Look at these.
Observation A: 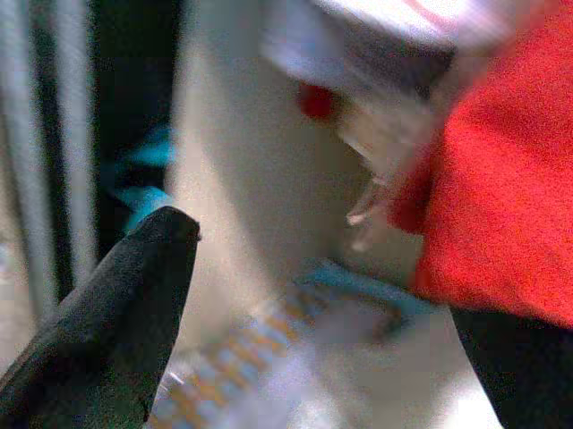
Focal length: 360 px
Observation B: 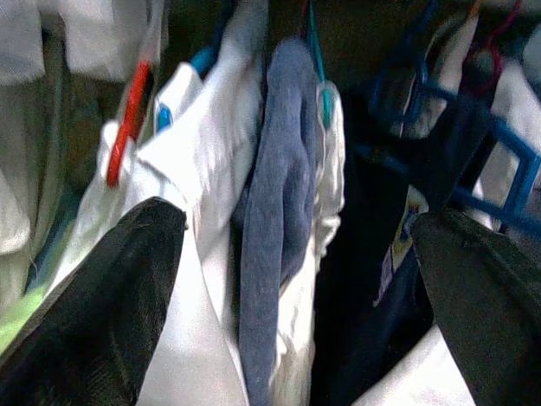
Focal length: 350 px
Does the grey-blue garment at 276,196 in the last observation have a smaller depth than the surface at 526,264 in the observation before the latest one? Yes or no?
no
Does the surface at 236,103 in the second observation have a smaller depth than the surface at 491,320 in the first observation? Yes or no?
no
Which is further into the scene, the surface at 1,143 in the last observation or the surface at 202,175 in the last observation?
the surface at 1,143 in the last observation
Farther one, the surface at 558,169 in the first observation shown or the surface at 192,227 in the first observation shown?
the surface at 192,227 in the first observation shown
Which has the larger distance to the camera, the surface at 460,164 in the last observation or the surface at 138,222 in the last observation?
the surface at 460,164 in the last observation
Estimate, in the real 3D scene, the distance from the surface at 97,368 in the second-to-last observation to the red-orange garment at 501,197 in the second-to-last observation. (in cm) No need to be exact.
7 centimetres
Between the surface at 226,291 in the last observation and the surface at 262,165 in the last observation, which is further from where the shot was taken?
the surface at 226,291 in the last observation
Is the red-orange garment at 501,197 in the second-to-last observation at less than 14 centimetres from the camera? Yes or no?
yes
